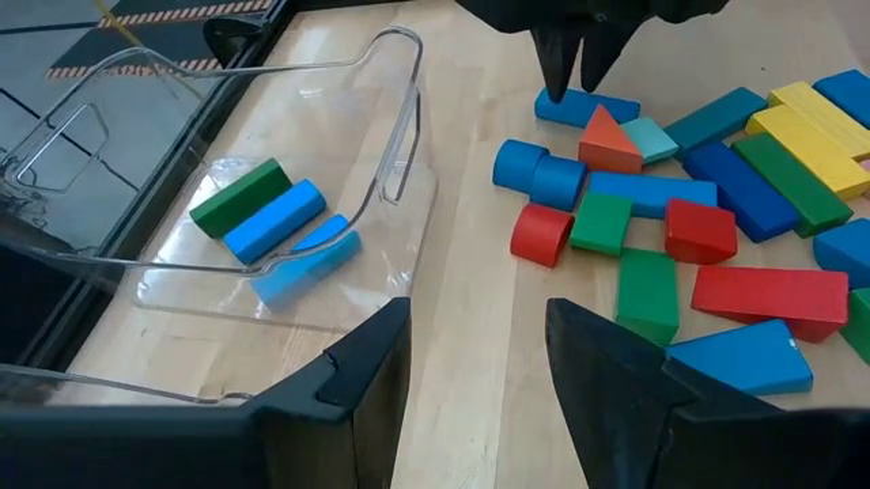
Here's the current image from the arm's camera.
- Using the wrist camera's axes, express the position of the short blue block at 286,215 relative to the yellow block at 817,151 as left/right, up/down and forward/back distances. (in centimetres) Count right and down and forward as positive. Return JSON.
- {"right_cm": -34.0, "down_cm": 3.5, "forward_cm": 5.0}
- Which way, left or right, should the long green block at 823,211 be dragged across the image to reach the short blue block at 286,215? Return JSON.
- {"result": "left"}
